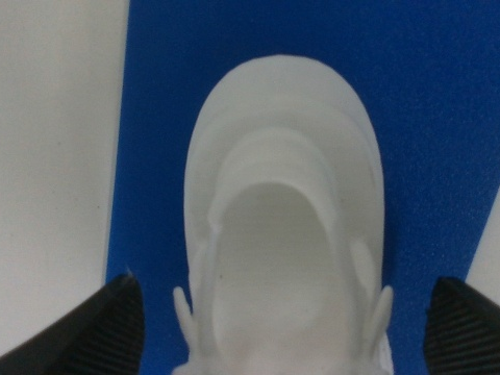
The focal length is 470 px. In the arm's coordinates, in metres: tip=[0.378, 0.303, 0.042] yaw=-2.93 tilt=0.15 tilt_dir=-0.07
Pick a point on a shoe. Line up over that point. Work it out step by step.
Shoe: at (283, 201)
Going straight down, the gripper lands at: (293, 258)
Error right in the picture ≈ -0.003 m
Error up in the picture ≈ 0.019 m
Picture right, in the arm's axes = (cos(yaw), sin(yaw)) = (cos(-2.93), sin(-2.93)) = (-0.978, -0.210)
Picture up, in the arm's axes = (-sin(yaw), cos(yaw)) = (0.210, -0.978)
Move = error right * picture right + error up * picture up = -0.003 * (-0.978, -0.210) + 0.019 * (0.210, -0.978) = (0.007, -0.018) m
Goal = tip + move = (0.378, 0.303) + (0.007, -0.018) = (0.385, 0.285) m
Length of the move = sqrt(0.007^2 + (-0.018)^2) = 0.019 m
Lined up already (within 0.02 m)? 0.019 < 0.02, so yes
